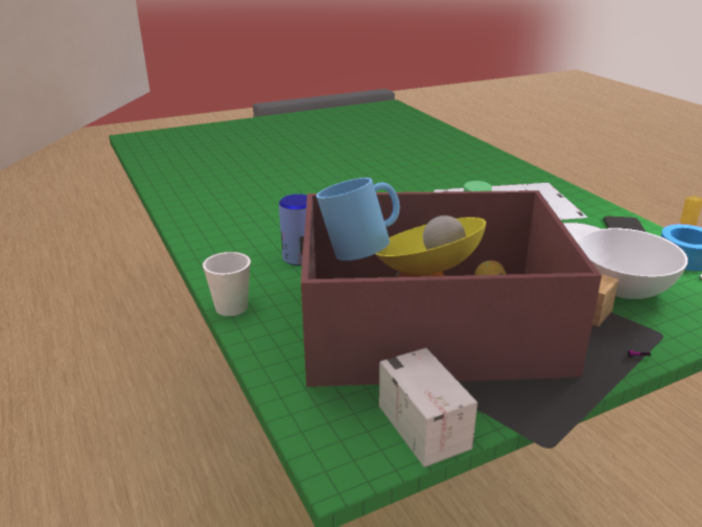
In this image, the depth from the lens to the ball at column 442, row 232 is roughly 0.98 m.
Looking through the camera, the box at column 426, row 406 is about 0.77 m away.
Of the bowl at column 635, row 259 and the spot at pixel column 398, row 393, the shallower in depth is the spot at pixel column 398, row 393.
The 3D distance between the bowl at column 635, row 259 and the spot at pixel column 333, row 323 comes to 0.65 m.
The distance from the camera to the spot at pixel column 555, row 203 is 1.49 m.
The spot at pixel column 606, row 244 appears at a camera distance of 1.21 m.
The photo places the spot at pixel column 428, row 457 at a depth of 0.79 m.
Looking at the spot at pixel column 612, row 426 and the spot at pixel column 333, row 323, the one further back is the spot at pixel column 612, row 426.
